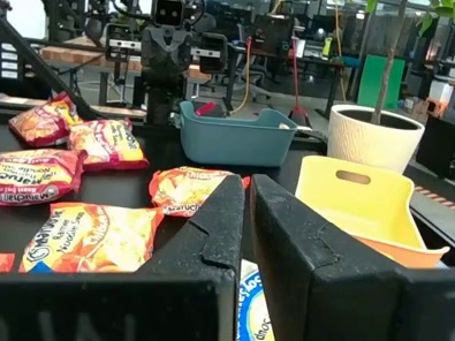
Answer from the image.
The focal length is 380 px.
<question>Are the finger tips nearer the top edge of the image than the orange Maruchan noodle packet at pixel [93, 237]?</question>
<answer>Yes.</answer>
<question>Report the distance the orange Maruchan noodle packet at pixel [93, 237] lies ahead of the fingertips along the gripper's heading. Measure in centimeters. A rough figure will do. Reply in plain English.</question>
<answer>I'd say 18 cm.</answer>
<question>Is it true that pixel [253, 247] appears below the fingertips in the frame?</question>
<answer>Yes.</answer>
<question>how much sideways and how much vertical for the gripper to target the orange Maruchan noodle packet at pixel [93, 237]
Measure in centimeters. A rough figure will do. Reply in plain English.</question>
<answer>Translate 12 cm left and 15 cm down.</answer>
